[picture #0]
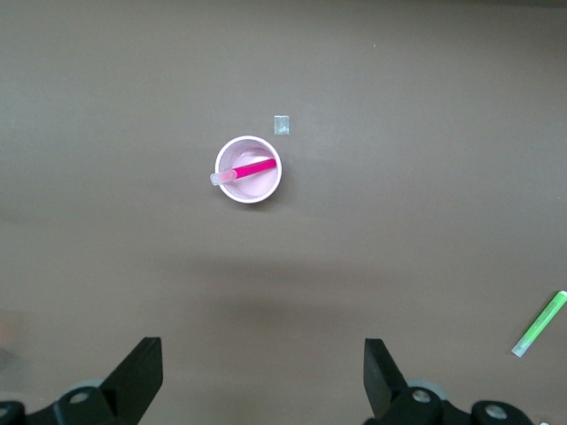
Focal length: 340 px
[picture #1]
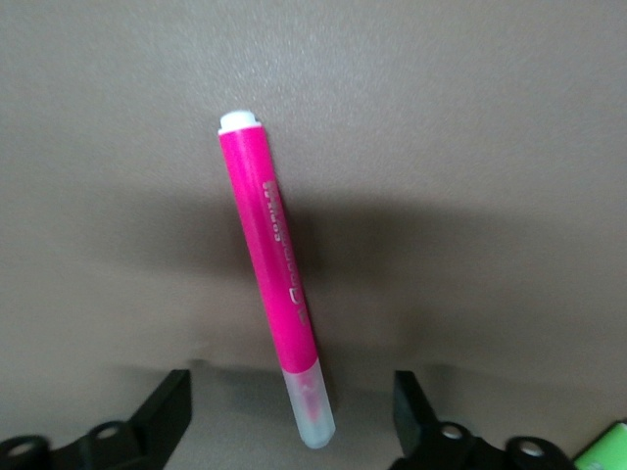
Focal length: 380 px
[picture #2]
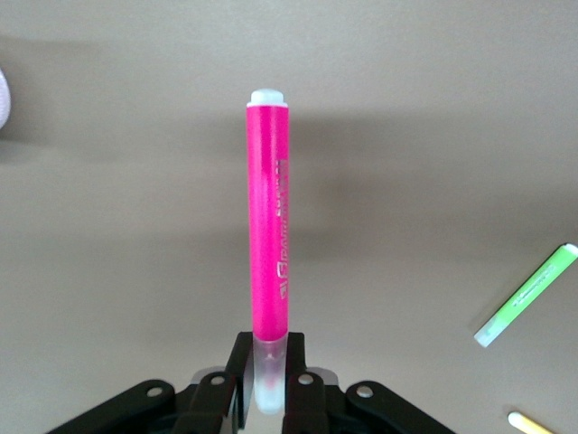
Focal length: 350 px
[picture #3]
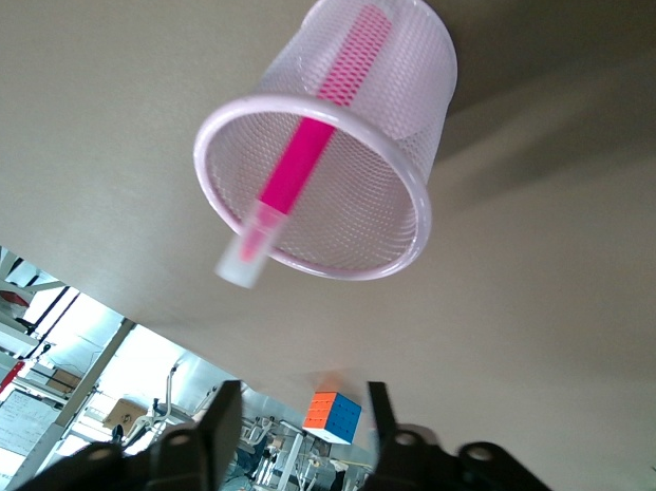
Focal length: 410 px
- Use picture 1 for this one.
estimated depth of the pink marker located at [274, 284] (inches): 5.5
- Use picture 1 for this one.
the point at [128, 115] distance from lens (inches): 5.3
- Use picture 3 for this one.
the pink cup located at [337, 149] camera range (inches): 8.5
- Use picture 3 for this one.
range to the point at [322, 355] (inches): 21.0
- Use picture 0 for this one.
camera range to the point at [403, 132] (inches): 21.6
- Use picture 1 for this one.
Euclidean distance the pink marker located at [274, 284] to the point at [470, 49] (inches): 4.3
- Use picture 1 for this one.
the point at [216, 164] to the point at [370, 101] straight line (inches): 2.4
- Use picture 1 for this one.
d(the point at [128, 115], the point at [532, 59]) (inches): 5.7
